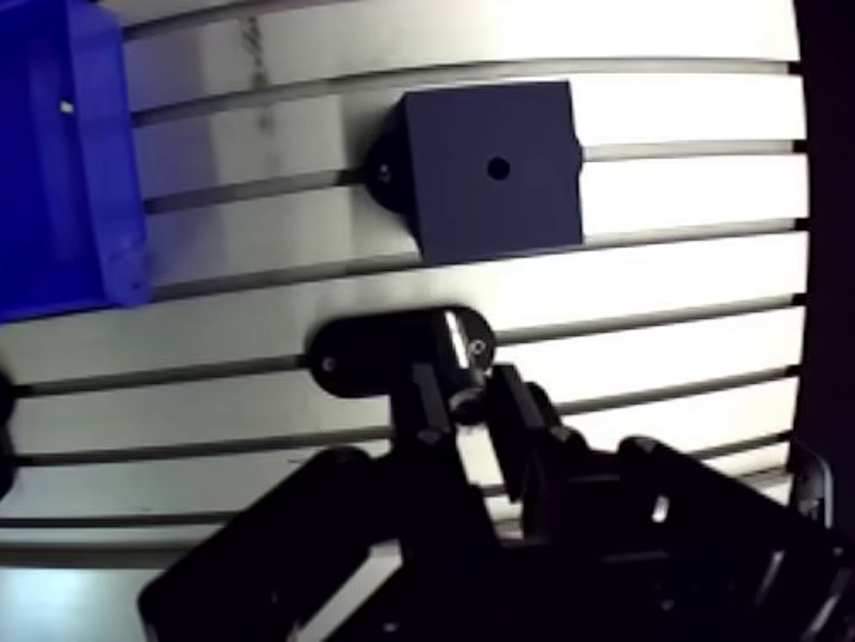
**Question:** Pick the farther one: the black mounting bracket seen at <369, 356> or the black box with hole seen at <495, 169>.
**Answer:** The black mounting bracket, it's more distant.

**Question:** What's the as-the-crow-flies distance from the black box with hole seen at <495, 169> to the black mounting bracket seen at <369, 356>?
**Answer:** Around 13.0 cm.

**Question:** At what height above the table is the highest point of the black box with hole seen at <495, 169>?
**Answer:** It reaches 7.1 cm.

